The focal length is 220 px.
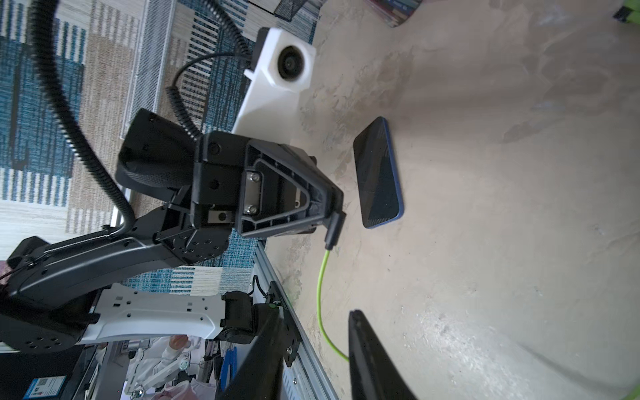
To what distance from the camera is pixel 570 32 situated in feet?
0.584

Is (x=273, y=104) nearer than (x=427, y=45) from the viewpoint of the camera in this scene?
Yes

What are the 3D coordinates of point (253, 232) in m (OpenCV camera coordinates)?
(-0.045, 0.023, 0.160)

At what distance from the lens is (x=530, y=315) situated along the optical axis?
0.172 metres

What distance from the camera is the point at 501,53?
219mm

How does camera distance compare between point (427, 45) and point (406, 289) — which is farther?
point (427, 45)

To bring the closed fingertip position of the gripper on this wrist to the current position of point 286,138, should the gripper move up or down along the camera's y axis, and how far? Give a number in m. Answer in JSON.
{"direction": "up", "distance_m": 0.099}

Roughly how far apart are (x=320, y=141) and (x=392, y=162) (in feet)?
0.794

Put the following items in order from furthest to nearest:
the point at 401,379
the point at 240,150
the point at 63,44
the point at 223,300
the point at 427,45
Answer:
the point at 63,44
the point at 223,300
the point at 427,45
the point at 240,150
the point at 401,379

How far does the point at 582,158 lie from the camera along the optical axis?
16.2 centimetres

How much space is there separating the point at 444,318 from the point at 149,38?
2.634 ft

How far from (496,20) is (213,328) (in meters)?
0.580

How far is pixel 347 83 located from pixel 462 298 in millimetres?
400

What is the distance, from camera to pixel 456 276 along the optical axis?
223 mm

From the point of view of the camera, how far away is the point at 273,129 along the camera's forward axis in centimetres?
18.7

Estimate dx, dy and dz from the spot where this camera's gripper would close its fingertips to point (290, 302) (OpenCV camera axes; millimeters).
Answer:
(-61, 176, 427)

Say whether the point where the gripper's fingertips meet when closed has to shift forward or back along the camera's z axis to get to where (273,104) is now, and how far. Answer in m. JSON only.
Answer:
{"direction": "forward", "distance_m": 0.085}

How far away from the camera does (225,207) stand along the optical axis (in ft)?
0.570

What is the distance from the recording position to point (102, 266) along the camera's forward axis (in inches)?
10.05

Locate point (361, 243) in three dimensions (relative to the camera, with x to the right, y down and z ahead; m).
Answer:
(0.070, 0.064, 0.348)

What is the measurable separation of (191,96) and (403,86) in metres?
0.577

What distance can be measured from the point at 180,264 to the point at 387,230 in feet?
0.881

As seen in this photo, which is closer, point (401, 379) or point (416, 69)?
point (401, 379)

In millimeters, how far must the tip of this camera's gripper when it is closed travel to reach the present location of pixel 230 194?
113

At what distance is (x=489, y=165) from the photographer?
213mm

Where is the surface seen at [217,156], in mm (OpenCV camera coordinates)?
(-69, -27, 157)

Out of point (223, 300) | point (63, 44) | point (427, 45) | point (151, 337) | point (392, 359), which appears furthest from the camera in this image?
point (63, 44)
